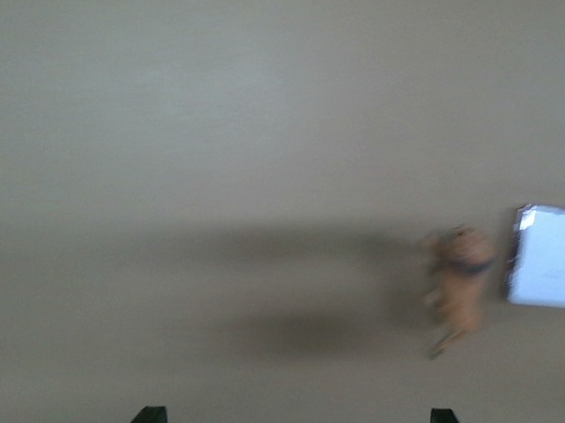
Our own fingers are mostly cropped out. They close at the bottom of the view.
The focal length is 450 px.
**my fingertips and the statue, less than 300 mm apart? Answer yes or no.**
yes

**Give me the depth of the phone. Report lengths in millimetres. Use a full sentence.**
From the viewpoint of this photo, the phone is 405 mm away.

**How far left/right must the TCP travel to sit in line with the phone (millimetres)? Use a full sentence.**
The left-right offset of the phone with respect to the end effector is 216 mm to the right.

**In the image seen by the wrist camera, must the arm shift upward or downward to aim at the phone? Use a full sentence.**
For the jaws to point directly at the phone, the camera frame direction is up.

